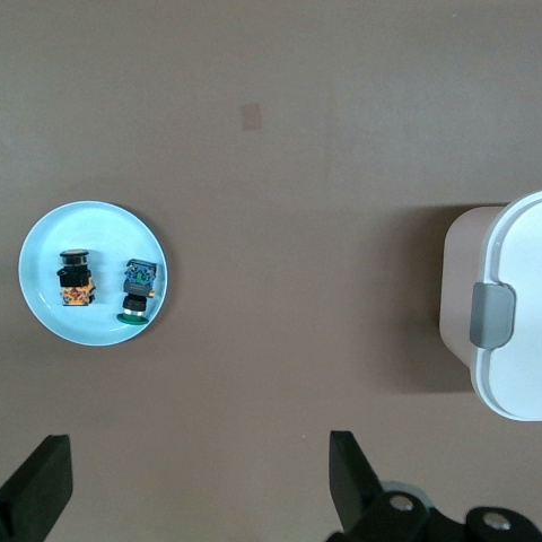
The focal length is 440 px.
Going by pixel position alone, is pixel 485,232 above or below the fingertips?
above
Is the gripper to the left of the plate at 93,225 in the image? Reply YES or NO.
NO
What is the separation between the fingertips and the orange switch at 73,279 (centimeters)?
41.5 centimetres
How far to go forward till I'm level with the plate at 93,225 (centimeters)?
39.5 centimetres
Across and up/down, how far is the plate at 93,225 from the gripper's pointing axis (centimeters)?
16.3 centimetres left; 9.2 centimetres up
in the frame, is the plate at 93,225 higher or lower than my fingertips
higher
